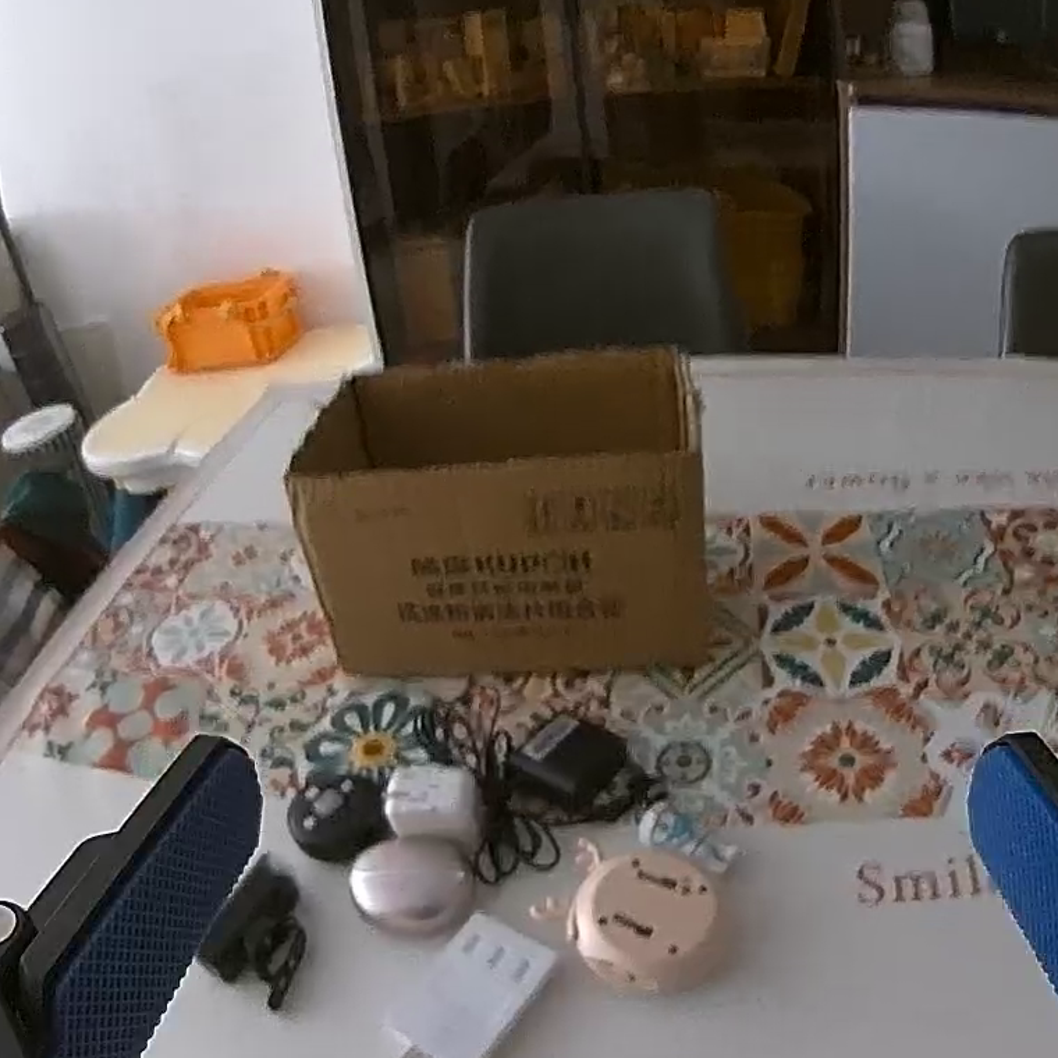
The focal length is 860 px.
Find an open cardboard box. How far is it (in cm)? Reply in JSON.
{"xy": [512, 508], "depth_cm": 45.3}
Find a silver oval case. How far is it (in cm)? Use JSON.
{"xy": [404, 887], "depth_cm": 37.0}
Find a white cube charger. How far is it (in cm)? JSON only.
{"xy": [432, 803], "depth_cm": 39.5}
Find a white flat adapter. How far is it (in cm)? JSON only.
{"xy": [474, 996], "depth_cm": 33.0}
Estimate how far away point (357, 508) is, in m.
0.46
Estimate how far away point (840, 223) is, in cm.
131.5
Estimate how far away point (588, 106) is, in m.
1.35
